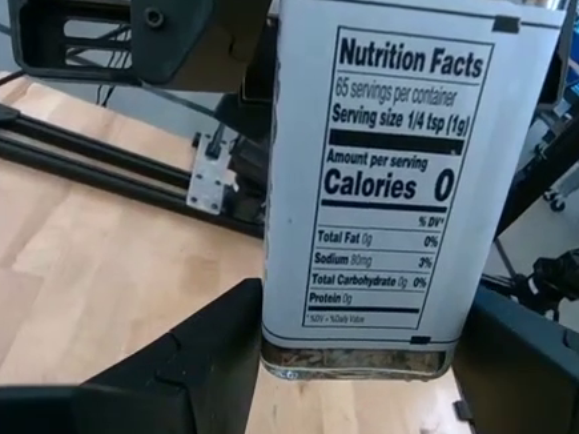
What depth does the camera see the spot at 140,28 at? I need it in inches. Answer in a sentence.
Seen from the camera, the spot at 140,28 lies at a depth of 4.8 inches.
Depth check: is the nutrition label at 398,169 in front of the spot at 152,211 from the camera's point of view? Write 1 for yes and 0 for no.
1
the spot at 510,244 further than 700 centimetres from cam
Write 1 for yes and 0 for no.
0
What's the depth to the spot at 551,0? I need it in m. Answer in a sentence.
The distance between the lens and the spot at 551,0 is 0.062 metres.
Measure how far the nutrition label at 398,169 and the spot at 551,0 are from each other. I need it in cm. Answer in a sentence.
The Euclidean distance from the nutrition label at 398,169 to the spot at 551,0 measures 3.4 centimetres.
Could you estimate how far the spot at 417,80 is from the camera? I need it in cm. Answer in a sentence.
The spot at 417,80 appears at a camera distance of 6.7 centimetres.
